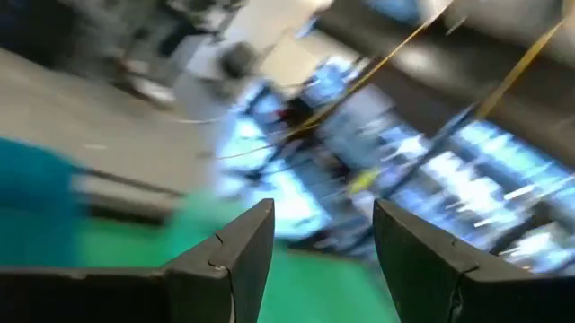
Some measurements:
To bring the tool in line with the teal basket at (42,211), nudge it left.
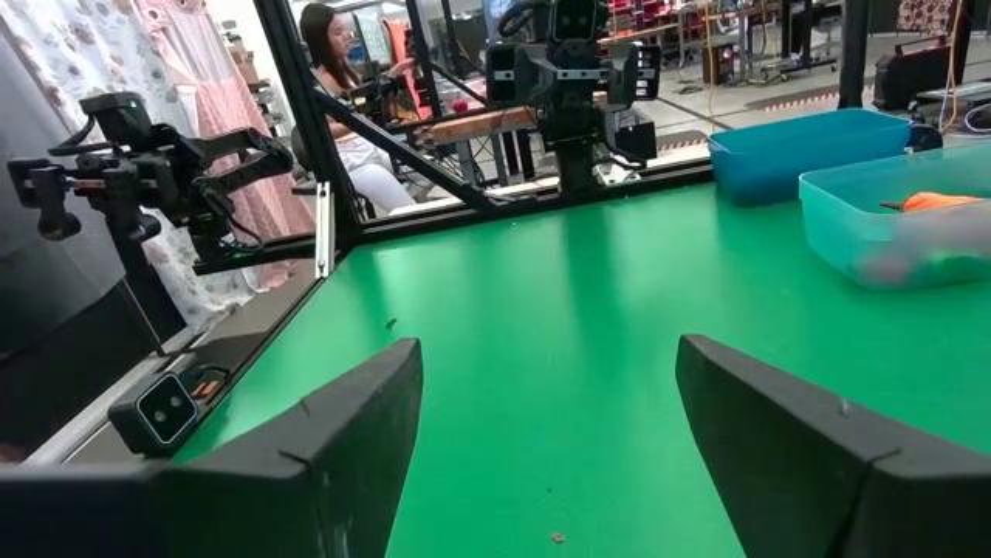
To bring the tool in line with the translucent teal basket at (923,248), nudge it right.
